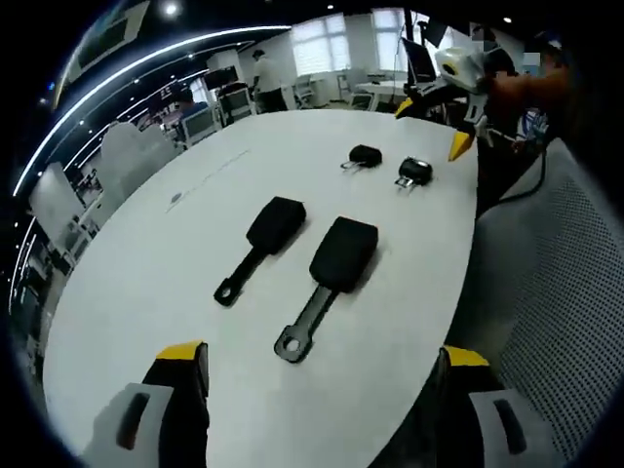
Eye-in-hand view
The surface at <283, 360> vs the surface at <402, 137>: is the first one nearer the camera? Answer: yes
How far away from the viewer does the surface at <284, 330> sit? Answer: ~18.1 centimetres
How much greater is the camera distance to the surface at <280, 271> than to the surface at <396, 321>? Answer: ~5.8 centimetres
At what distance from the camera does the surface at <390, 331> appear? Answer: ~17.1 centimetres
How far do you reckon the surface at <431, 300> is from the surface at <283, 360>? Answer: ~15.4 centimetres
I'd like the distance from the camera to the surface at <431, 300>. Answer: ~18.1 centimetres
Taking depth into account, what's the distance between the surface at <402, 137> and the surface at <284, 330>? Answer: ~50.9 centimetres
